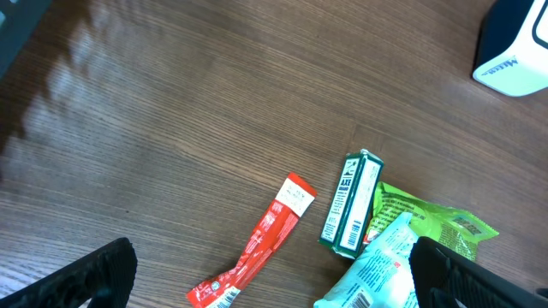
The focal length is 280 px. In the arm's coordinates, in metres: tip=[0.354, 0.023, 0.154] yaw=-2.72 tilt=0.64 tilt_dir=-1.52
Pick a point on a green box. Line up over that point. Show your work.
Green box: at (351, 210)
Going straight down, the gripper lands at: (225, 215)
Error right in the picture ≈ 0.110 m
Error up in the picture ≈ 0.006 m
Picture right, in the arm's axes = (cos(yaw), sin(yaw)) = (cos(-2.72), sin(-2.72)) = (-0.912, -0.409)
Picture up, in the arm's axes = (-sin(yaw), cos(yaw)) = (0.409, -0.912)
Move = error right · picture right + error up · picture up = 0.110 · (-0.912, -0.409) + 0.006 · (0.409, -0.912) = (-0.098, -0.050) m
Target = tip + move = (0.354, 0.023) + (-0.098, -0.050) = (0.256, -0.027) m
Length of the move = √((-0.098)² + (-0.050)²) = 0.110 m
Lined up before the move (within 0.02 m)? 0.110 ≥ 0.02, so no
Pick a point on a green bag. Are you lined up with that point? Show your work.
Green bag: at (449, 225)
Going straight down, the gripper lands at: (225, 215)
Error right in the picture ≈ 0.221 m
Error up in the picture ≈ -0.011 m
Picture right, in the arm's axes = (cos(yaw), sin(yaw)) = (cos(-2.72), sin(-2.72)) = (-0.912, -0.409)
Picture up, in the arm's axes = (-sin(yaw), cos(yaw)) = (0.409, -0.912)
Move = error right · picture right + error up · picture up = 0.221 · (-0.912, -0.409) + (-0.011) · (0.409, -0.912) = (-0.206, -0.080) m
Target = tip + move = (0.354, 0.023) + (-0.206, -0.080) = (0.148, -0.057) m
Length of the move = √((-0.206)² + (-0.080)²) = 0.221 m
Lined up (within 0.02 m)? 0.221 ≥ 0.02, so no
